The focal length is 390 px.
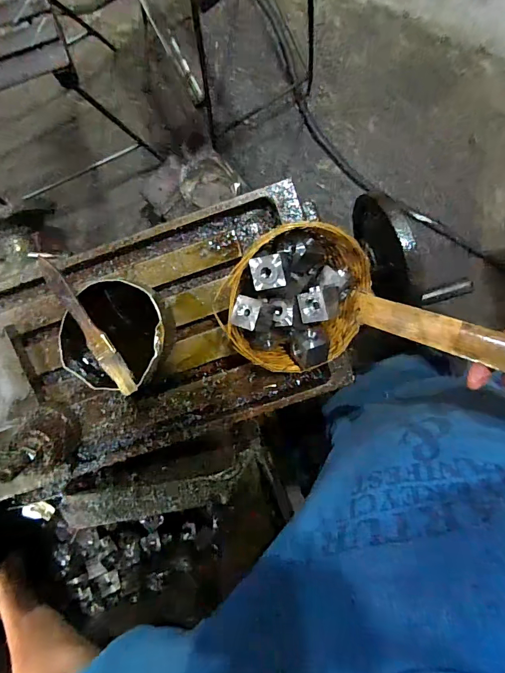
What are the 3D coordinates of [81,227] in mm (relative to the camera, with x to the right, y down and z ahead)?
(-580, -371, 1290)

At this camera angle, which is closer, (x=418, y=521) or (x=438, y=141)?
(x=418, y=521)

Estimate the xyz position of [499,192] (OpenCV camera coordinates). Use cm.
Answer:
(79.2, -46.7, 126.8)

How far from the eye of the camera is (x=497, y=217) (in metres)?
1.29

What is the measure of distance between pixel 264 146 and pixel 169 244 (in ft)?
3.14

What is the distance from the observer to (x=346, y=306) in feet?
1.28

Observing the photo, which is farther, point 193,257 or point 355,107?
point 355,107

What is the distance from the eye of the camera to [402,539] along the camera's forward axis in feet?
0.91

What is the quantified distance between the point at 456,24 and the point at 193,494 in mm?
1564

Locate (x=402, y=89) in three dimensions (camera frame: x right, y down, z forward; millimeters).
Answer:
(459, -763, 1190)

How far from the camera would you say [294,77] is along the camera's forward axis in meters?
1.18

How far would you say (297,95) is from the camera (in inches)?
45.65

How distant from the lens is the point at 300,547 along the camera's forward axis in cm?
33.0

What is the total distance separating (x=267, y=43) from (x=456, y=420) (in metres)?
1.35

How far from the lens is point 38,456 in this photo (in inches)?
13.90

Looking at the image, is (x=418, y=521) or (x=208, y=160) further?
(x=208, y=160)

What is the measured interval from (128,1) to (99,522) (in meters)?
1.46

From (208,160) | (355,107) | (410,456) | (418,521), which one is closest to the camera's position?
(418,521)

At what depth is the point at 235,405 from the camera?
47.1 cm

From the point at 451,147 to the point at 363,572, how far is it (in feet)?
4.50

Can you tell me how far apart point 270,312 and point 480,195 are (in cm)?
124.9

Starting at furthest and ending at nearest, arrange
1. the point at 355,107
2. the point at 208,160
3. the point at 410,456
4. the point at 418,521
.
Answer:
the point at 355,107
the point at 208,160
the point at 410,456
the point at 418,521

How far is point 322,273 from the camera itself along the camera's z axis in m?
0.37
